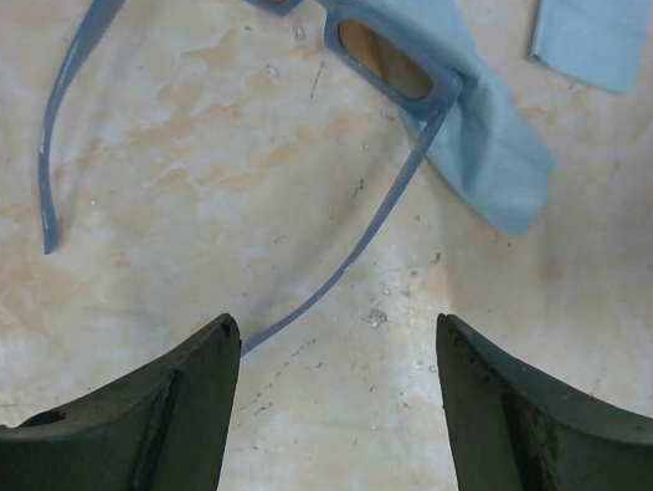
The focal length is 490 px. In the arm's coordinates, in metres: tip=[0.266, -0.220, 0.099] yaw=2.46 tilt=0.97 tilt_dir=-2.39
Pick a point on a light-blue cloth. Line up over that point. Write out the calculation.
Light-blue cloth: pixel (592, 22)
Where the gripper would land: (304, 321)
Error right in the picture ≈ 0.158 m
Error up in the picture ≈ 0.163 m
Picture right, in the arm's axes = (cos(yaw), sin(yaw)) = (cos(2.46), sin(2.46)) = (-0.777, 0.630)
Picture up, in the arm's axes = (-sin(yaw), cos(yaw)) = (-0.630, -0.777)
Move = error right · picture right + error up · picture up = 0.158 · (-0.777, 0.630) + 0.163 · (-0.630, -0.777) = (-0.225, -0.027) m
New position = tip + move = (0.266, -0.220) + (-0.225, -0.027) = (0.041, -0.247) m
Length of the move = √((-0.225)² + (-0.027)²) = 0.227 m
Lined up to begin with (within 0.02 m)? 0.227 ≥ 0.02, so no
